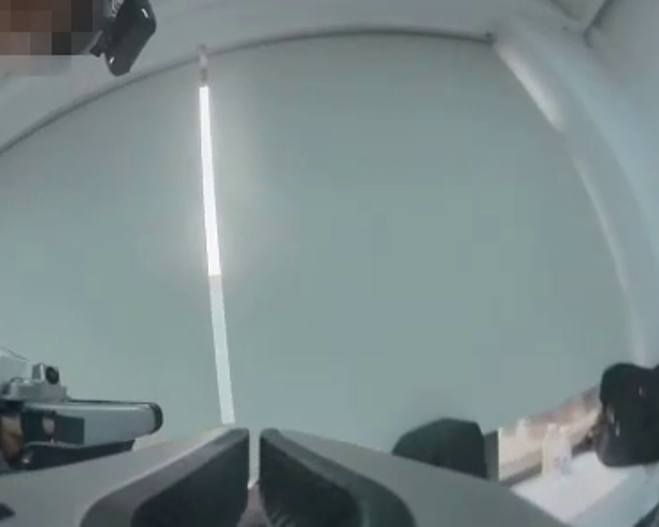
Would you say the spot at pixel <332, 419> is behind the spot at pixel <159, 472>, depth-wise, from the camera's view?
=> Yes.
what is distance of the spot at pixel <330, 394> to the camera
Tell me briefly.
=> Depth: 0.678 m.
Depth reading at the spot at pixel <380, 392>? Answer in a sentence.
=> I'd say 0.695 m.
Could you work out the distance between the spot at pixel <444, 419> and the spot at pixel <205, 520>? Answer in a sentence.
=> They're about 0.824 m apart.
